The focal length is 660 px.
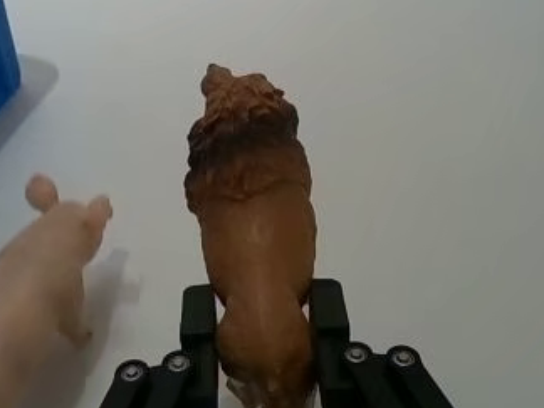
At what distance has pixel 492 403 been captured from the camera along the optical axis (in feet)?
0.720

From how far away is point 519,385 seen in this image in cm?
22.4

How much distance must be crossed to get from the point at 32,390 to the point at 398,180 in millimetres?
163

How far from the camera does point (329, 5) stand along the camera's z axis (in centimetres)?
37.5

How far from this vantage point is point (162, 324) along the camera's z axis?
233mm

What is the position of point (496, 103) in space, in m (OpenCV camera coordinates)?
(0.109, -0.049, 0.321)

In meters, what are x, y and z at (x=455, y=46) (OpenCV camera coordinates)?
(0.099, -0.085, 0.352)

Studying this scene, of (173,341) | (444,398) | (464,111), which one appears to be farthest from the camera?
(464,111)

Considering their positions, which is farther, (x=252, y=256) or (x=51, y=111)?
(x=51, y=111)

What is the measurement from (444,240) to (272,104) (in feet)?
0.403

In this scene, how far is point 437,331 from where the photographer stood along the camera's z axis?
23.6cm

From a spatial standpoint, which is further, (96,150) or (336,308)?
(96,150)

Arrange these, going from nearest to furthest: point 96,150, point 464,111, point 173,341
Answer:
point 173,341
point 96,150
point 464,111

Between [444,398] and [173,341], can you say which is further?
[173,341]

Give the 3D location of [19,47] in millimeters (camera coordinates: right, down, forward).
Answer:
(-133, -82, 335)

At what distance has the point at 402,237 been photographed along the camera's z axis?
26.4 centimetres

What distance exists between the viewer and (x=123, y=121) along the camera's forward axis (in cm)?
30.1

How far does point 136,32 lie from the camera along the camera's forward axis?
349mm

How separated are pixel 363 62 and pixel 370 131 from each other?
54mm

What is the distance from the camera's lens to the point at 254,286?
6.27 inches

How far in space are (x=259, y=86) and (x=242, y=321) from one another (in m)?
0.059

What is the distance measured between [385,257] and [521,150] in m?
0.093

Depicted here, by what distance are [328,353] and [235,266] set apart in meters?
0.029
